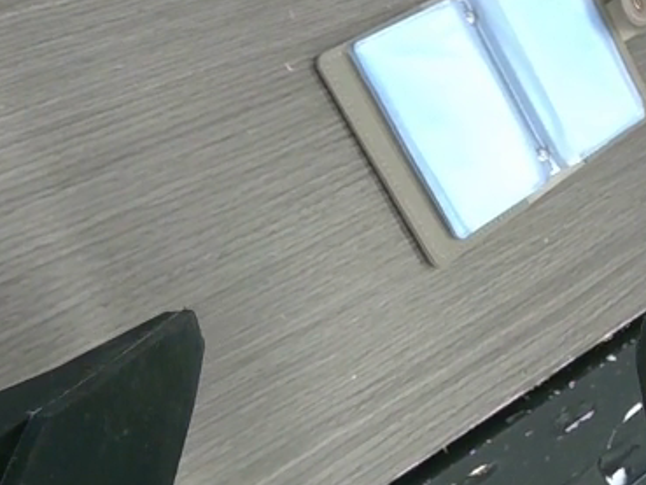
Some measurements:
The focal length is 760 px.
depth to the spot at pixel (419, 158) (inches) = 12.7
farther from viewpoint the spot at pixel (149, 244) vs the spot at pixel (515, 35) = spot at pixel (515, 35)
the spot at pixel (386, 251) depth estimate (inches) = 12.7
